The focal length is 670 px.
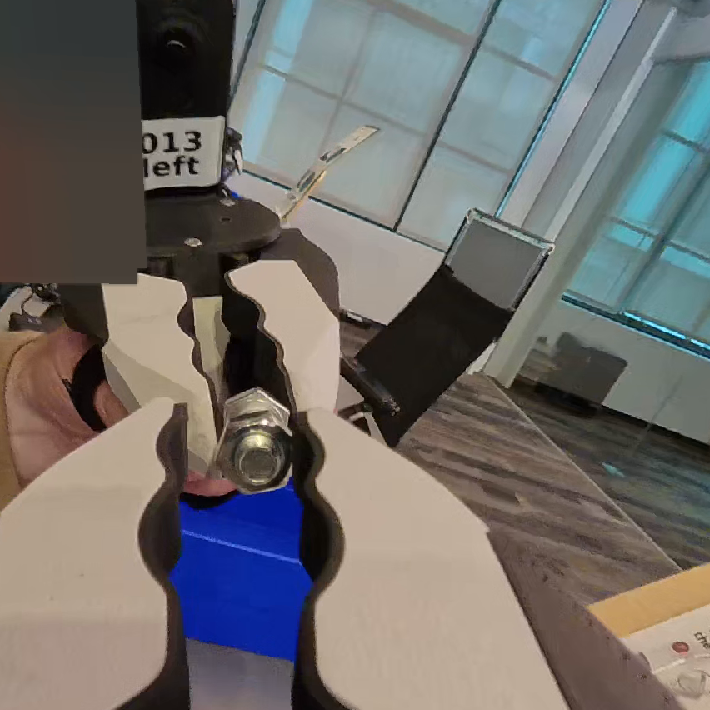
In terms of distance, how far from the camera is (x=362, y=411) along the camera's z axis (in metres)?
1.106

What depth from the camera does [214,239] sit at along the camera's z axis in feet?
0.800

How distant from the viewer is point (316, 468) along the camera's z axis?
0.109 meters

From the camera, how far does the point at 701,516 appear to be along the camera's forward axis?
456.3cm

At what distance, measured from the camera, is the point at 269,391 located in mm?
189

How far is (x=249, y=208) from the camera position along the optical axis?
0.271 m

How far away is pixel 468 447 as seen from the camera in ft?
12.688
